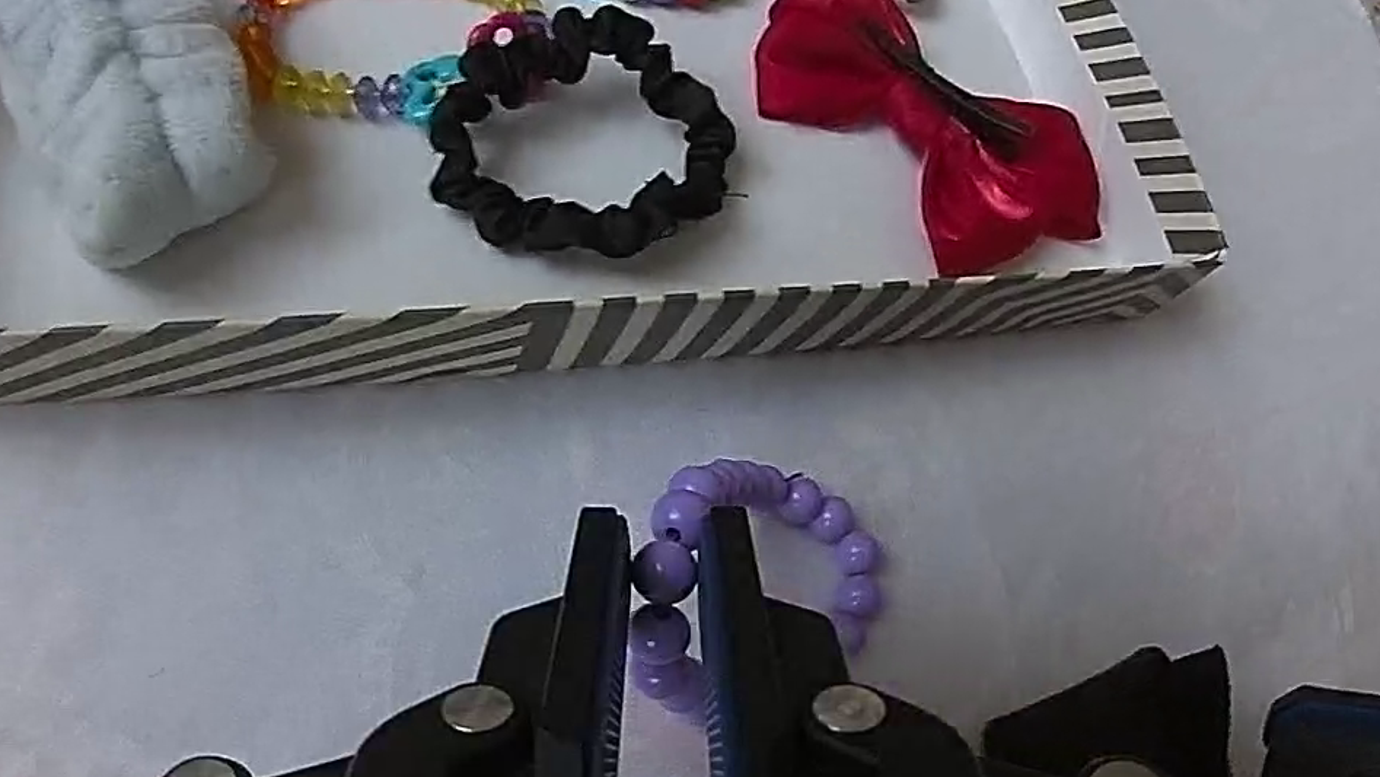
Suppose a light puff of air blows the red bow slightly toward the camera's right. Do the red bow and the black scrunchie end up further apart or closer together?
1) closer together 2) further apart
2
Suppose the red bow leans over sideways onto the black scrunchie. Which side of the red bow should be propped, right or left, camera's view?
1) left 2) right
1
